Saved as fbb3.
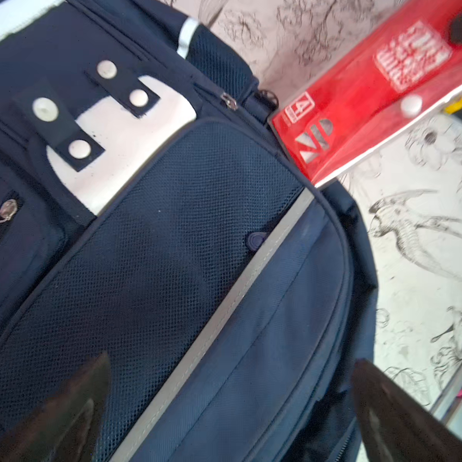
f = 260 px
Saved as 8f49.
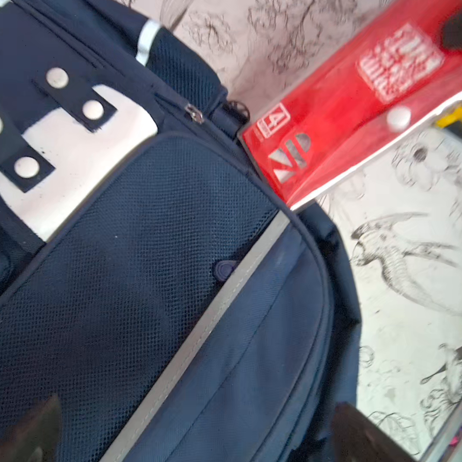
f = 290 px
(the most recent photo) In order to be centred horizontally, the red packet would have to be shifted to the left.
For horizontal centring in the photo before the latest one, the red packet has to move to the left.
